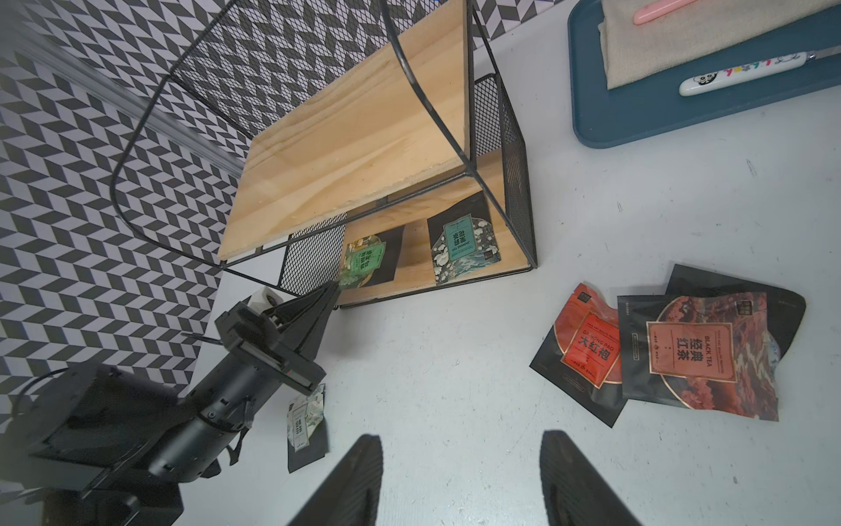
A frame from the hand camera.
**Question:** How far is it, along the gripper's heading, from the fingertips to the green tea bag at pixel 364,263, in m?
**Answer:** 0.304

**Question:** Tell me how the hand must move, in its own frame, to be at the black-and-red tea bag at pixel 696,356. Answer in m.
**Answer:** right: 0.183, then down: 0.054, then forward: 0.101

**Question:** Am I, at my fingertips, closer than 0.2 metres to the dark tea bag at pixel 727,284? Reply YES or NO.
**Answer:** NO.

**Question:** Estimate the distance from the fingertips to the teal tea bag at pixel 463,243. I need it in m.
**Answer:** 0.253

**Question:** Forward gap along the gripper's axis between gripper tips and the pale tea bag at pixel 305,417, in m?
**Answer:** 0.201

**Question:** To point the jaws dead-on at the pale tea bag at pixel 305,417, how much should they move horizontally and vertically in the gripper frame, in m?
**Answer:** left: 0.173, then down: 0.240

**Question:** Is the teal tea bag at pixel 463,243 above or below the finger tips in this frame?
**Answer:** Above.

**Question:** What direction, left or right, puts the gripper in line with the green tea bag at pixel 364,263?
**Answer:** left

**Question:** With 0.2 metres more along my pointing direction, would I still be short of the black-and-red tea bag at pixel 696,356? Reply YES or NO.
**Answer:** NO.

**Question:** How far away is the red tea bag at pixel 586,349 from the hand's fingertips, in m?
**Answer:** 0.202

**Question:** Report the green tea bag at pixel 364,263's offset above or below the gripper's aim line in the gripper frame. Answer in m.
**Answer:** down: 0.081

